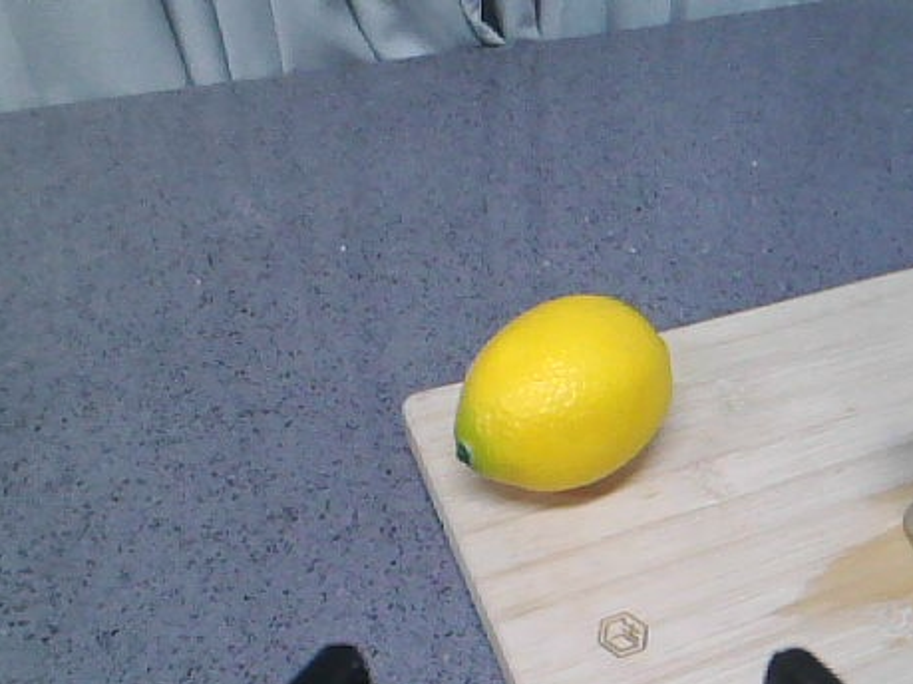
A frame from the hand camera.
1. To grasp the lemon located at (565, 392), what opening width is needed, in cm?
7.1 cm wide.
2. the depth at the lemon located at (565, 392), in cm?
About 33.2 cm from the camera.
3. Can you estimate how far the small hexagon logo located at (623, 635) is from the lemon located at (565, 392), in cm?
It's about 8.4 cm.
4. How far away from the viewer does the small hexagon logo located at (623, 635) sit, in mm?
The camera is 330 mm from the small hexagon logo located at (623, 635).
